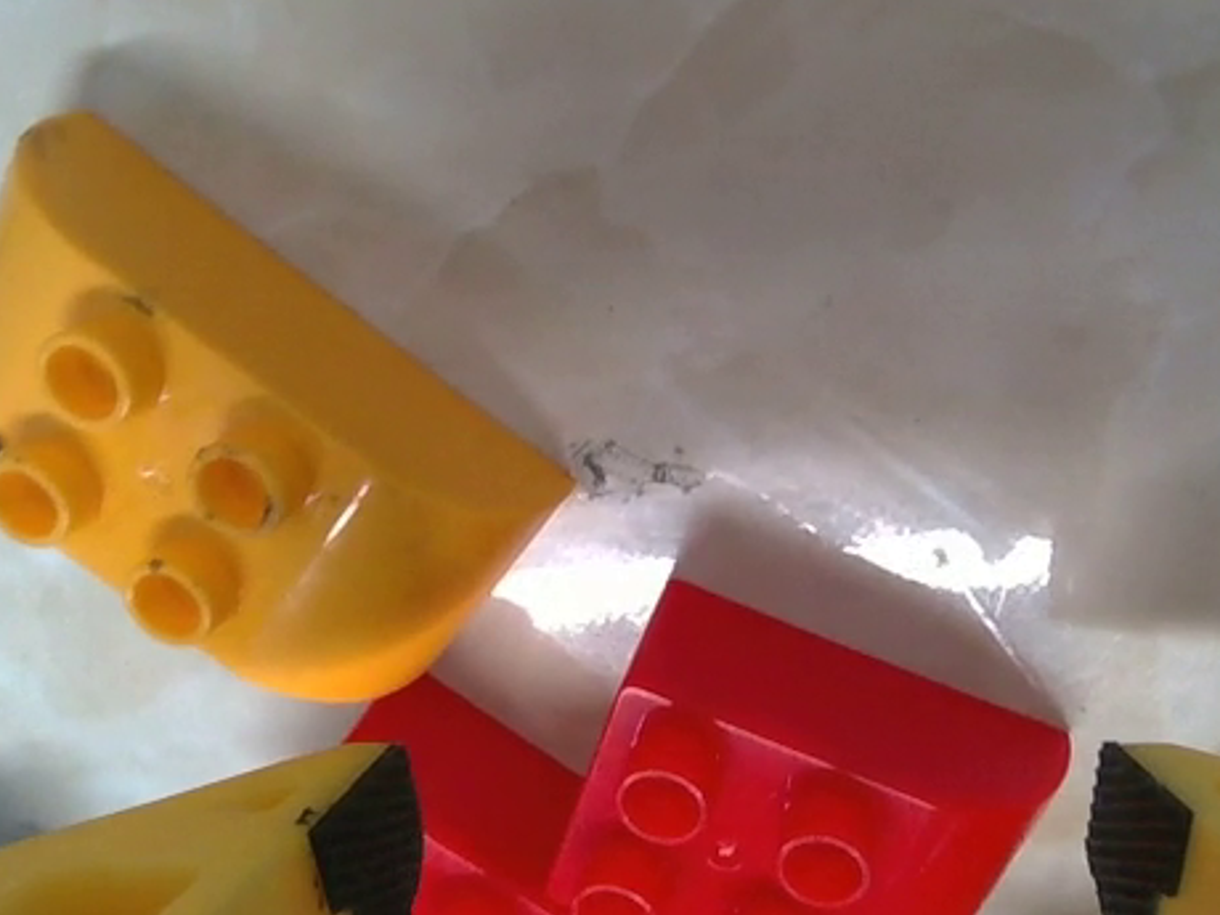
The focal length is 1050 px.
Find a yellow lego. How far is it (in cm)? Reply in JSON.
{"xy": [221, 430], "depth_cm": 9.4}
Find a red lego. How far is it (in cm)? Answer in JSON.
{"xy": [818, 802], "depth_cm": 9.9}
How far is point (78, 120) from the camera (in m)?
0.103
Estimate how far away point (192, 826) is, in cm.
7.3
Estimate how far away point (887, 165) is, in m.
0.095
